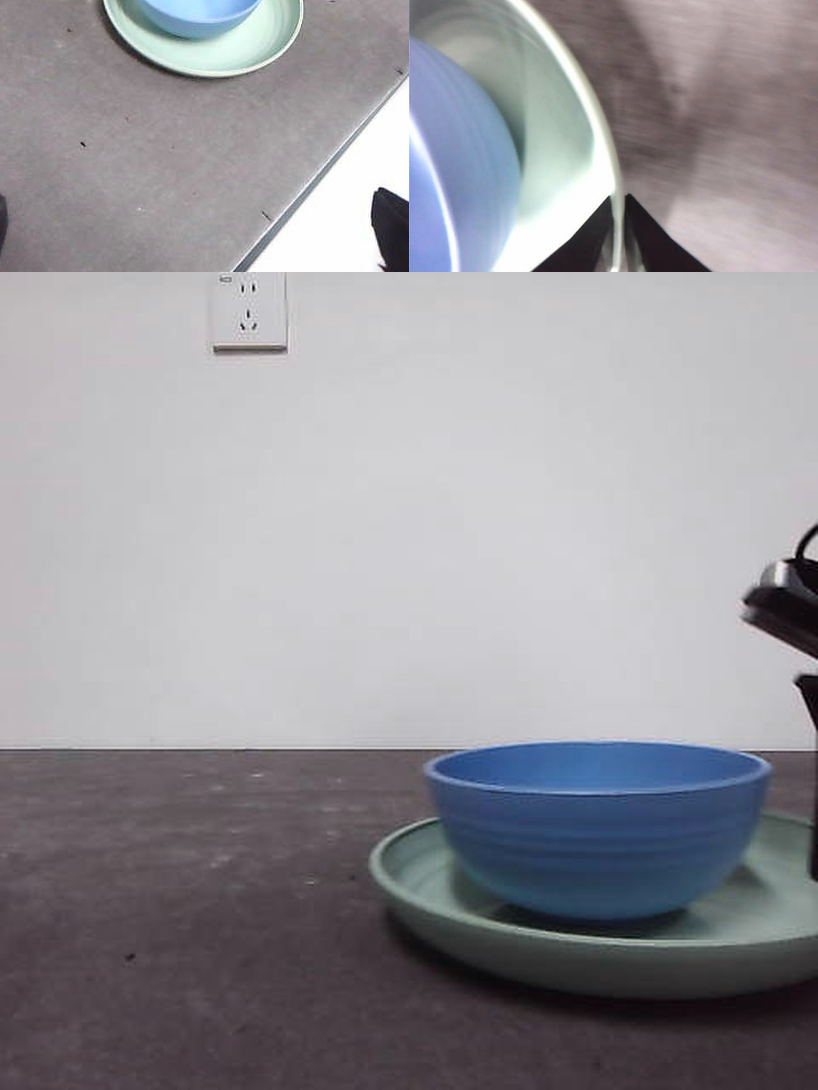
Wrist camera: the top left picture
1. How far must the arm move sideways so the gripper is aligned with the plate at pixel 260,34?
69 mm to the right
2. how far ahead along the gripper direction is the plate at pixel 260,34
about 383 mm
